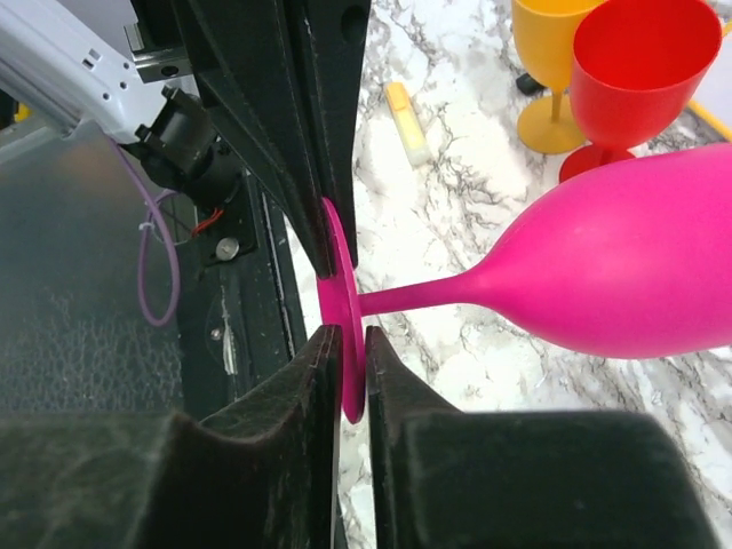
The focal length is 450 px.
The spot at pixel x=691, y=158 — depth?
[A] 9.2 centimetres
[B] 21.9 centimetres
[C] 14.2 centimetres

[C] 14.2 centimetres

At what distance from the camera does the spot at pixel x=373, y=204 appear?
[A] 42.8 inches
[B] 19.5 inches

[B] 19.5 inches

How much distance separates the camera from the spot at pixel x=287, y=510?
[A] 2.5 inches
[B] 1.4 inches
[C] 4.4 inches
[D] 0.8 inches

[A] 2.5 inches

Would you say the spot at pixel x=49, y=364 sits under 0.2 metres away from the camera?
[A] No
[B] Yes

[A] No

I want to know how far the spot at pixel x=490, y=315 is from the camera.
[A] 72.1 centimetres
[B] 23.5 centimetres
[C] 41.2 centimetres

[C] 41.2 centimetres

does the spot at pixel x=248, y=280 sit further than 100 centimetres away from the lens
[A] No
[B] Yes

[A] No

